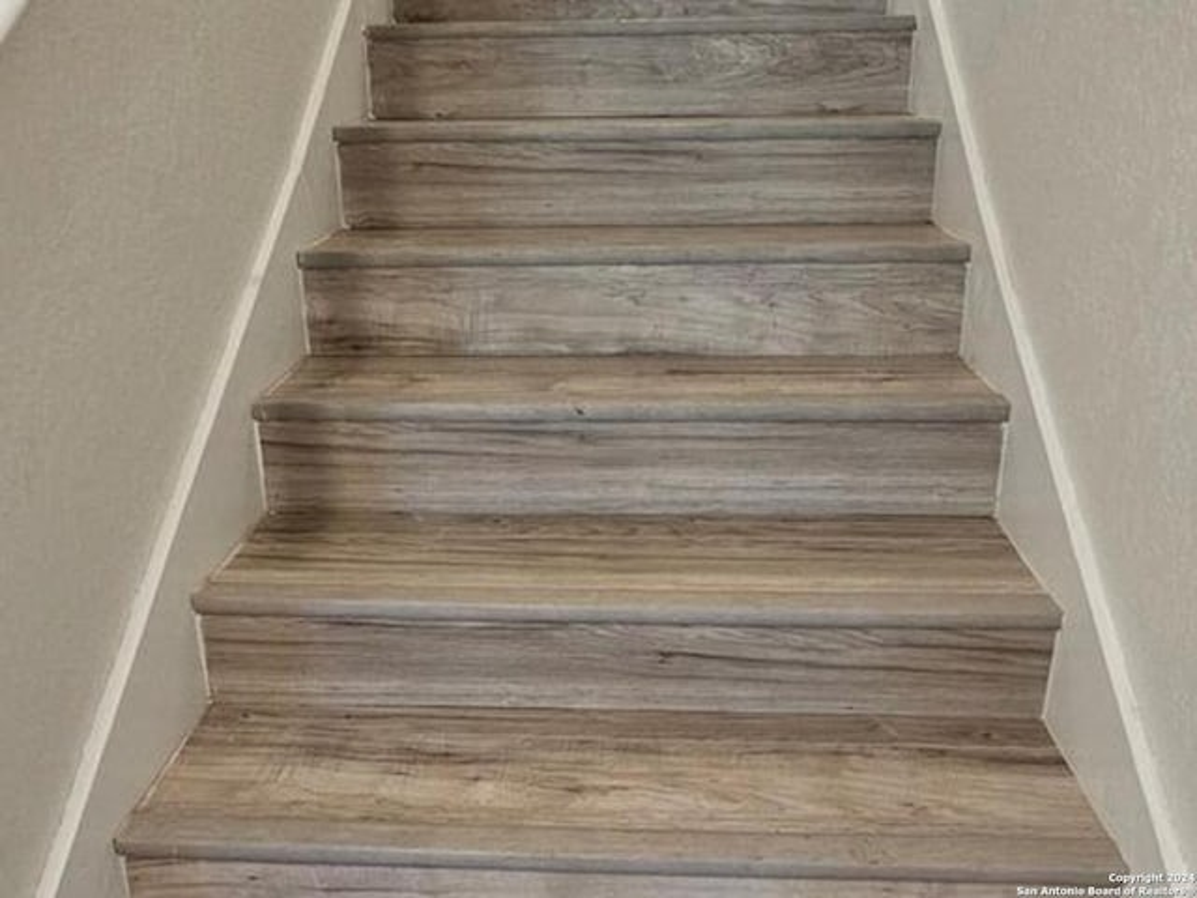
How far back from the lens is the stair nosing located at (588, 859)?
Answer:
5.7 ft
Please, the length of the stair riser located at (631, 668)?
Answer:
3.0 ft
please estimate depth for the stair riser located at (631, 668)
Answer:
6.4 ft
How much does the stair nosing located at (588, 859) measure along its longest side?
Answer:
3.2 ft
